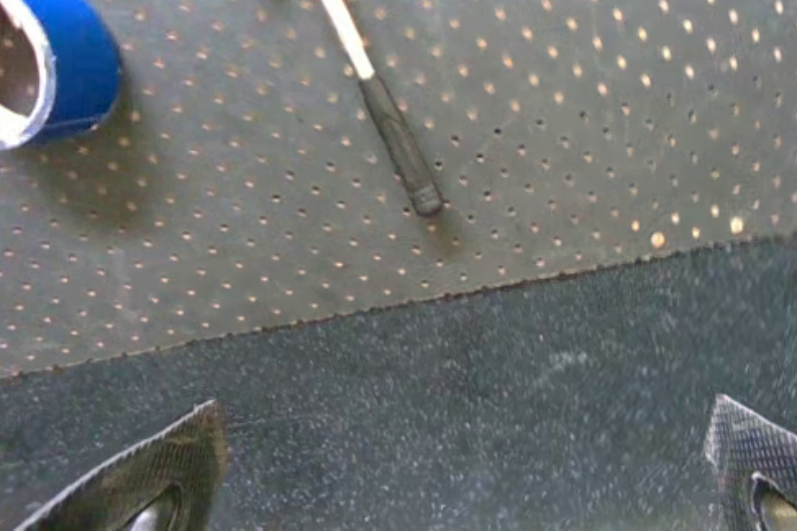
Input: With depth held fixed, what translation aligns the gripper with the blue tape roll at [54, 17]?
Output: Left: 20.3 centimetres / up: 4.7 centimetres
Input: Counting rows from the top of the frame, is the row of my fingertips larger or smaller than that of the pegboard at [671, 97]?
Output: Larger
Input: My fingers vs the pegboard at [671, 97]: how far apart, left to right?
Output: Right: 11.6 centimetres
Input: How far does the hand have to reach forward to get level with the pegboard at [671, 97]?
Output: 24.7 centimetres
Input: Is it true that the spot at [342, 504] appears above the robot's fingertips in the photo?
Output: No
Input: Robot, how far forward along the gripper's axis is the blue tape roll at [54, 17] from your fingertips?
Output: 20.1 centimetres
